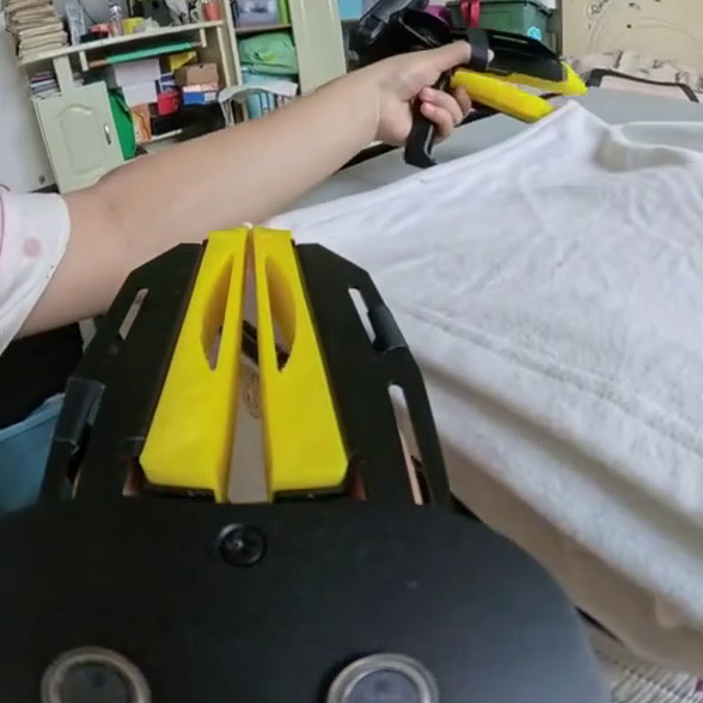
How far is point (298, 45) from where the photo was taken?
8.815 feet

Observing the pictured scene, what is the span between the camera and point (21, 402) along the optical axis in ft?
1.796

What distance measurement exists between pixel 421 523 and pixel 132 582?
0.133 feet

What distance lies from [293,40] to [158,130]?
1.457m

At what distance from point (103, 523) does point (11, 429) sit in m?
0.738

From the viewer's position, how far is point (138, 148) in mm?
2592

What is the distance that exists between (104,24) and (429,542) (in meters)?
3.415

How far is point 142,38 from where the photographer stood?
2.077 metres

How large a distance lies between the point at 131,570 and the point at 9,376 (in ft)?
2.455

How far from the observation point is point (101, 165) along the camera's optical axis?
7.197 feet

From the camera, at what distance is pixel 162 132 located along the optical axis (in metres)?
2.752

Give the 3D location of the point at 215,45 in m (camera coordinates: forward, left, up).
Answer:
(2.365, 0.981, 2.383)

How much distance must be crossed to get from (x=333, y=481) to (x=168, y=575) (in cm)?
3.0

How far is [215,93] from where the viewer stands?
2491 mm

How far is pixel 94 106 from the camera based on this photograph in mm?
1978

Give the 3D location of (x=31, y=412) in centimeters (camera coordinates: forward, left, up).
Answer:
(55.9, 54.3, -14.6)

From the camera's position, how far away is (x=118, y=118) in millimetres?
2271

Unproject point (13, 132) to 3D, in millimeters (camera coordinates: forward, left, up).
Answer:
(2055, 2699, 1639)
